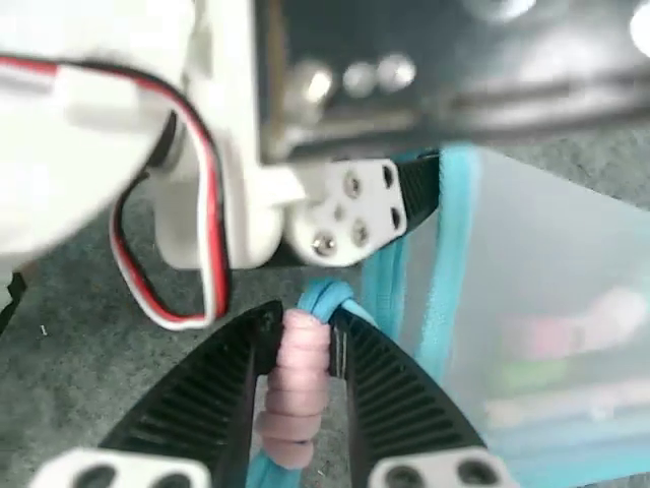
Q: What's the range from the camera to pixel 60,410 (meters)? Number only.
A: 0.194
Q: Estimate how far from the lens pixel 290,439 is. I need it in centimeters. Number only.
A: 12.1
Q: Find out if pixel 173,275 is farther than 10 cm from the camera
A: yes
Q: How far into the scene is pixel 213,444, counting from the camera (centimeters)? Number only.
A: 8.0
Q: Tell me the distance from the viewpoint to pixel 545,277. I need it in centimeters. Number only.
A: 25.1
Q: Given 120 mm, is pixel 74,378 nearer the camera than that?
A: no
